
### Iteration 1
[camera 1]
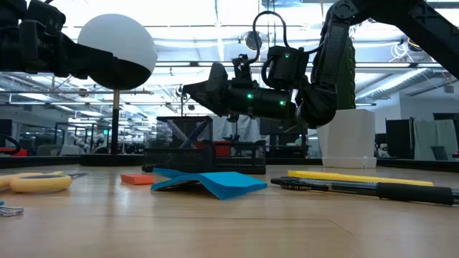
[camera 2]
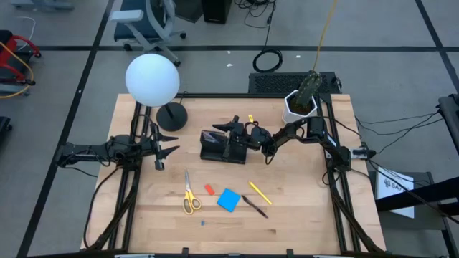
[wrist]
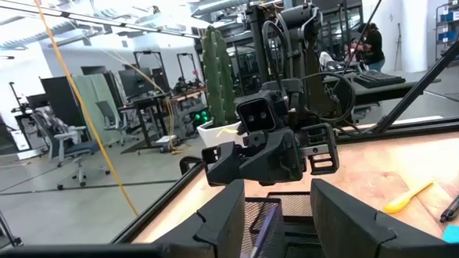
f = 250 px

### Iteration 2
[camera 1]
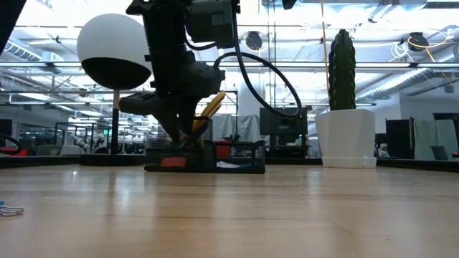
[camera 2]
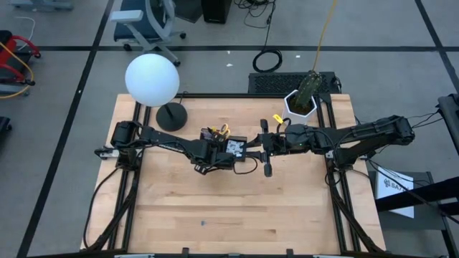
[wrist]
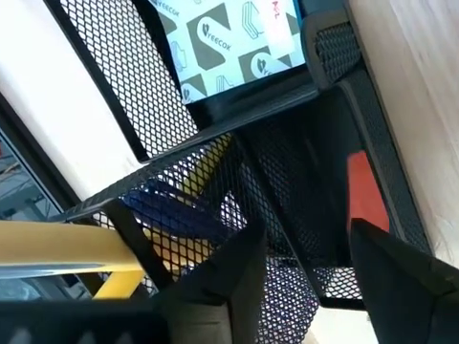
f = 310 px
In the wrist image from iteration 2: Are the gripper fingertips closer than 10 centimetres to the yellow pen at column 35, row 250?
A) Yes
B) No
A) Yes
